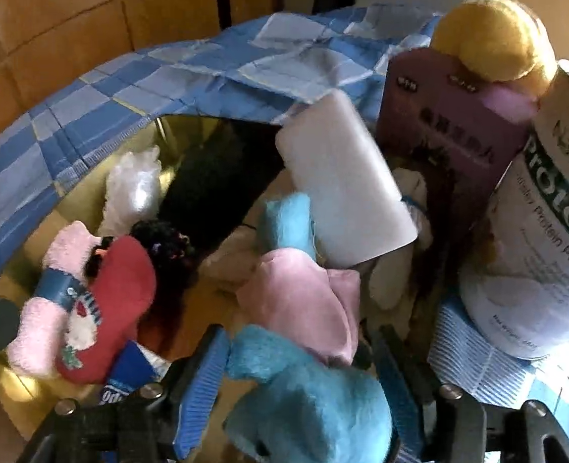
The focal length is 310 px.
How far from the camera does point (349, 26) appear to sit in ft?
1.872

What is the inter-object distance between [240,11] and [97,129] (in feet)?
3.069

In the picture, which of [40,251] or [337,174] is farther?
[40,251]

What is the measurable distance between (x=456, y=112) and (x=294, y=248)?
13.2cm

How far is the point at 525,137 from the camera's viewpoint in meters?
0.132

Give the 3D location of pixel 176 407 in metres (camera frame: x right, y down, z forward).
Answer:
(-0.028, 0.045, 0.067)

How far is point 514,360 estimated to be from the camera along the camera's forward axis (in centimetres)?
15.5

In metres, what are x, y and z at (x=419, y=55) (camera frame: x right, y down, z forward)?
(0.090, -0.121, 0.171)

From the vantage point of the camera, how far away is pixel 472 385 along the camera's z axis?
0.148 m

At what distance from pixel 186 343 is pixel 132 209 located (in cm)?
10.8

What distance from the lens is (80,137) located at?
0.372 metres

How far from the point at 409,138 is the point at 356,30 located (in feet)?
1.698

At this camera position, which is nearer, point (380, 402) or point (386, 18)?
point (380, 402)

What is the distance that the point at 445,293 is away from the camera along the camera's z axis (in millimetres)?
190

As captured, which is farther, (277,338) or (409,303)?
(409,303)

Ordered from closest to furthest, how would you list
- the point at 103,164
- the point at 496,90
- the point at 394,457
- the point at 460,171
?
the point at 394,457 → the point at 496,90 → the point at 460,171 → the point at 103,164

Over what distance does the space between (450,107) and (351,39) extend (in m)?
0.437

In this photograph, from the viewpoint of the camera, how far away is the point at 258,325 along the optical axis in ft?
0.428

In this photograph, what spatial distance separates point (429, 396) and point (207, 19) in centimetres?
121.9

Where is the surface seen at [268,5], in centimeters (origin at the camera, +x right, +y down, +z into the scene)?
(-8.2, -97.0, 107.2)

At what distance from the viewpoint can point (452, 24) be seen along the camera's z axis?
0.189m

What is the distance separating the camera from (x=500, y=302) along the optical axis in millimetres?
150

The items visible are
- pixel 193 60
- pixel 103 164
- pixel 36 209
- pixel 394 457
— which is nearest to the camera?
pixel 394 457
